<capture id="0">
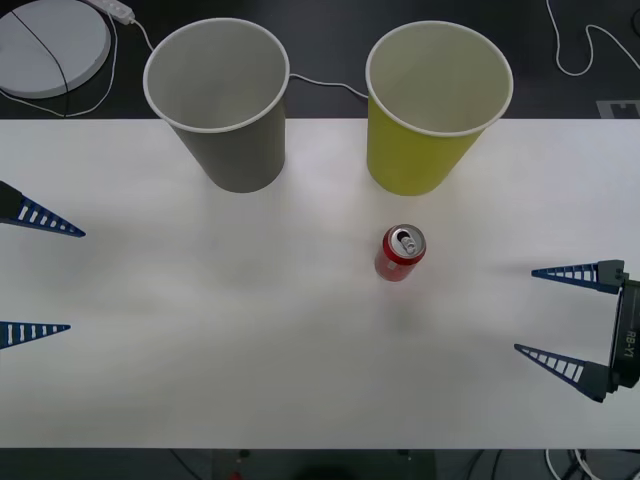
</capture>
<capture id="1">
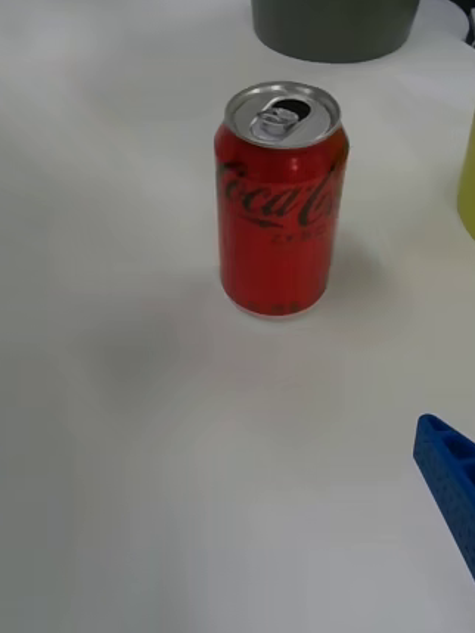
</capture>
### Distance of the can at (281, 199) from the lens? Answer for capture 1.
About 11 inches.

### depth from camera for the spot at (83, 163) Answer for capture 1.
About 17 inches.

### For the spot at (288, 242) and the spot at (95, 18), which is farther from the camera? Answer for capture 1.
The spot at (95, 18).

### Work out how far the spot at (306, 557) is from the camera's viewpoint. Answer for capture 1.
About 11 inches.

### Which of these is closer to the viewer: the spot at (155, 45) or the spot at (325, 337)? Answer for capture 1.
The spot at (325, 337).

